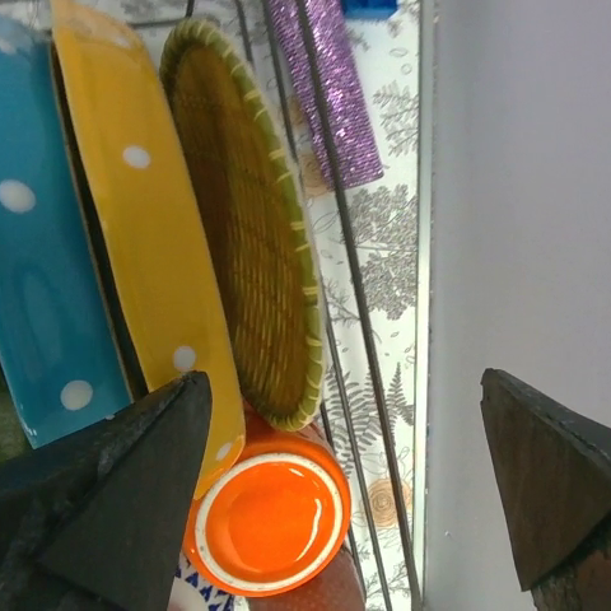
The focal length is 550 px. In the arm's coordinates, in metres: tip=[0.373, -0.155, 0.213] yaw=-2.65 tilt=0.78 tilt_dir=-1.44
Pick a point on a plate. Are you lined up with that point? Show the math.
Plate: at (10, 172)
Going straight down, the gripper lands at: (306, 348)
Offset right in the picture: about -0.079 m
Offset up in the picture: about 0.055 m
Picture right, in the arm's axes = (cos(yaw), sin(yaw)) = (cos(-2.65), sin(-2.65)) = (-0.882, -0.472)
Picture up, in the arm's axes = (-sin(yaw), cos(yaw)) = (0.472, -0.882)
Move = offset right * picture right + offset up * picture up = -0.079 * (-0.882, -0.472) + 0.055 * (0.472, -0.882) = (0.096, -0.011) m
Goal = tip + move = (0.373, -0.155) + (0.096, -0.011) = (0.469, -0.166) m
Length of the move = sqrt(0.096^2 + (-0.011)^2) = 0.097 m
Lined up (within 0.02 m)? 0.097 >= 0.02, so no
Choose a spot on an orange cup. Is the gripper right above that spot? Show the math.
Orange cup: at (269, 518)
Going straight down, the gripper lands at: (306, 348)
Offset right in the picture: about -0.004 m
Offset up in the picture: about -0.096 m
Picture right, in the arm's axes = (cos(yaw), sin(yaw)) = (cos(-2.65), sin(-2.65)) = (-0.882, -0.472)
Picture up, in the arm's axes = (-sin(yaw), cos(yaw)) = (0.472, -0.882)
Move = offset right * picture right + offset up * picture up = -0.004 * (-0.882, -0.472) + (-0.096) * (0.472, -0.882) = (-0.042, 0.087) m
Goal = tip + move = (0.373, -0.155) + (-0.042, 0.087) = (0.331, -0.068) m
Length of the move = sqrt((-0.042)^2 + 0.087^2) = 0.097 m
Lined up (within 0.02 m)? 0.097 >= 0.02, so no
